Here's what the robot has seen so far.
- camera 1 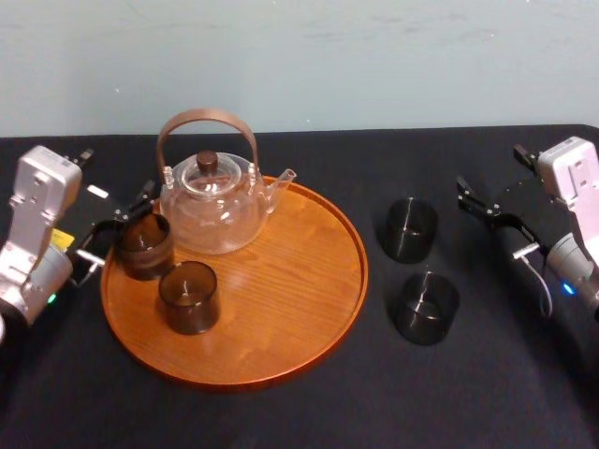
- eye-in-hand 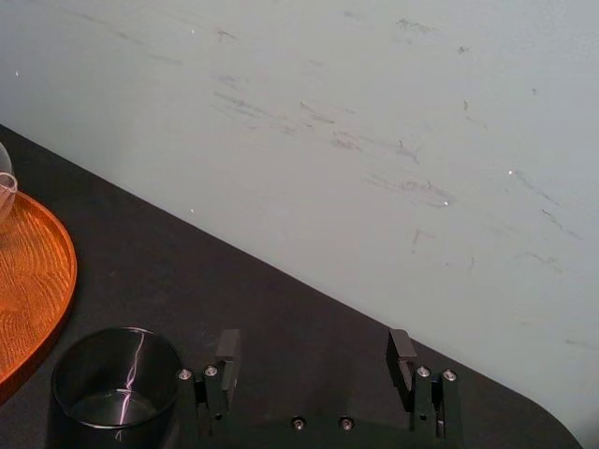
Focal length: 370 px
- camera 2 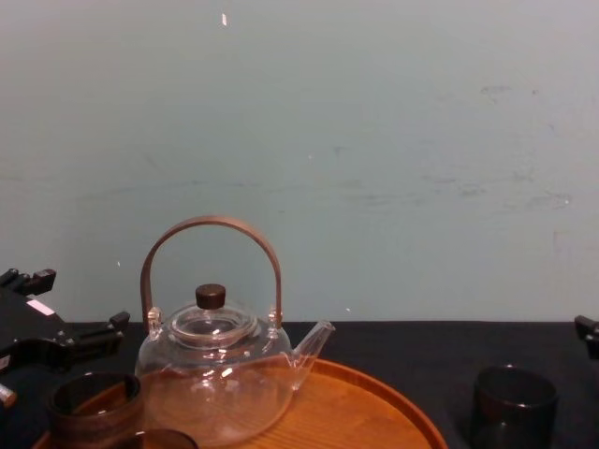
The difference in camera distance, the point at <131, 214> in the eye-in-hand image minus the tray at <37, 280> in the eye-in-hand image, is 13.7 cm.
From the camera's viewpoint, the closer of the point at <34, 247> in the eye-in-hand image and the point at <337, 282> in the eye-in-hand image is the point at <34, 247> in the eye-in-hand image.
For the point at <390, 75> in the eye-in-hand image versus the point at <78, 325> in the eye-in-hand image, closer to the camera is the point at <78, 325> in the eye-in-hand image.
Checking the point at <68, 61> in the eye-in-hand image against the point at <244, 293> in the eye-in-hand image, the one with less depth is the point at <244, 293> in the eye-in-hand image.
